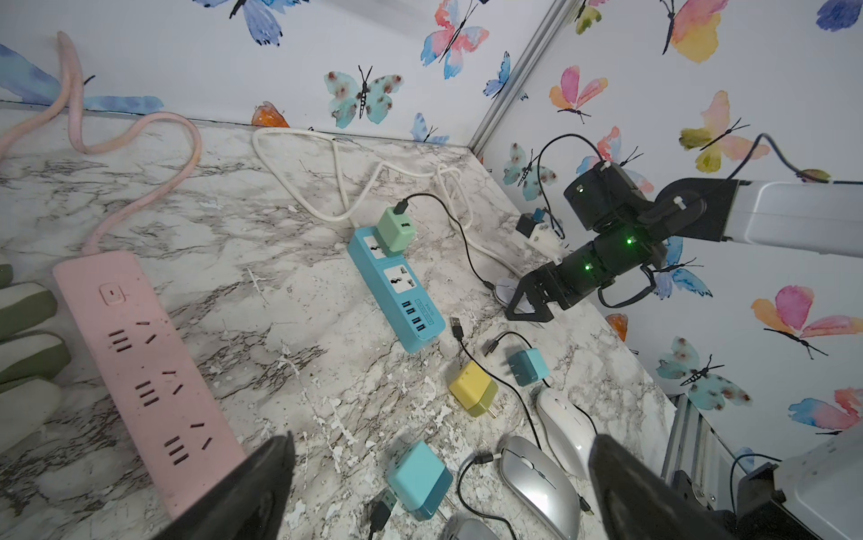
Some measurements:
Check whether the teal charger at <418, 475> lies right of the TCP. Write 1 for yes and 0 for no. 0
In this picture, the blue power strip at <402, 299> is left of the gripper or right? For the blue power strip at <402, 299>, it's left.
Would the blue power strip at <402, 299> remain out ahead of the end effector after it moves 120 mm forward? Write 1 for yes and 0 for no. 1
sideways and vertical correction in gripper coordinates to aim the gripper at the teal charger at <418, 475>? Aligning the claw with the teal charger at <418, 475> in the end effector's frame takes 1.5 cm left and 17.2 cm down.
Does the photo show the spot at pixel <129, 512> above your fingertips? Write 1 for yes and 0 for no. 0.
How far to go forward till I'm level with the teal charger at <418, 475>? Close to 9.7 cm.
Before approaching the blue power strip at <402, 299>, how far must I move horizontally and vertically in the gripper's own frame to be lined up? It's 3.8 cm left and 9.7 cm down in the gripper's frame.
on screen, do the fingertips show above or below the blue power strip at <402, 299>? In the shot, the fingertips are below the blue power strip at <402, 299>.
